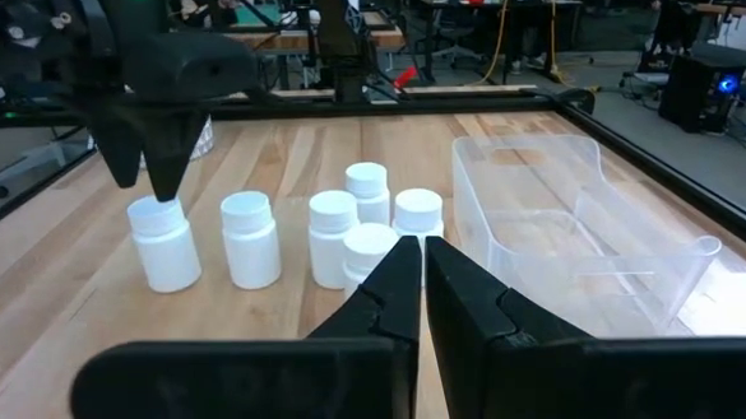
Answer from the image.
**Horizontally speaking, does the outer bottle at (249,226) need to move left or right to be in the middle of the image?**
right

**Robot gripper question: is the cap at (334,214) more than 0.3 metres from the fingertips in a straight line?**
no

